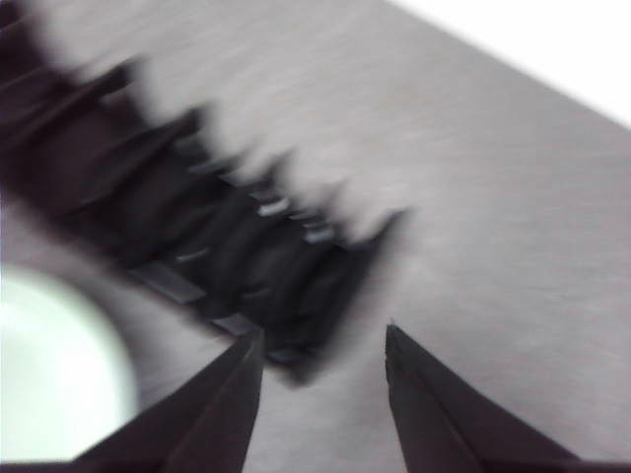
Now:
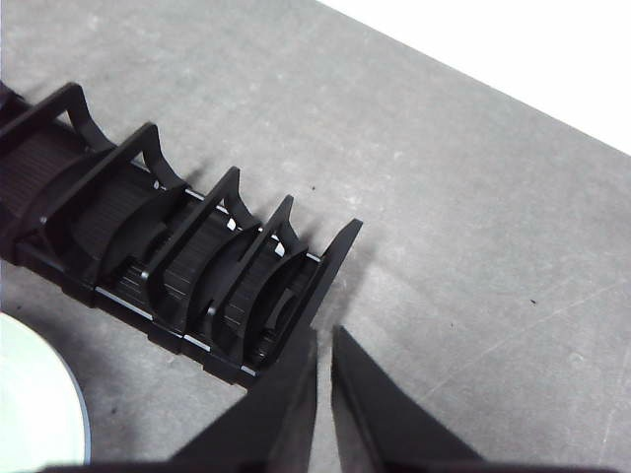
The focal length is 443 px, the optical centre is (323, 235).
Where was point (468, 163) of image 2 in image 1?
[512, 155]
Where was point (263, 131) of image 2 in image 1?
[302, 117]
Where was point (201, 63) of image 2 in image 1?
[243, 47]
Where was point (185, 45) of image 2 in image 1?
[228, 28]
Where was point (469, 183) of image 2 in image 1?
[512, 176]
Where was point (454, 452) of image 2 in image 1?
on the gripper
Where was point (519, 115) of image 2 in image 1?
[568, 106]
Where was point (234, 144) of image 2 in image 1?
[272, 129]
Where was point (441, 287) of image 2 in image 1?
[477, 282]
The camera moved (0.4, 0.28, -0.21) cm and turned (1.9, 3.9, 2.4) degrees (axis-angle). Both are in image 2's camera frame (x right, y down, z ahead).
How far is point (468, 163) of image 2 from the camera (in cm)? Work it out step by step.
In image 1: (512, 155)
Lens distortion: small
Without the rotation = (512, 155) rotated by (-1.9, -3.9, -2.4) degrees = (473, 165)
Shift in x = 473 - 468 = 5 px, too small to triangulate
Depth ≈ 48.5 cm
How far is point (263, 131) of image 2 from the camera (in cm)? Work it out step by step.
In image 1: (302, 117)
Lens distortion: small
Without the rotation = (302, 117) rotated by (-1.9, -3.9, -2.4) degrees = (267, 134)
Shift in x = 267 - 263 = 4 px, too small to triangulate
Depth ≈ 43.8 cm
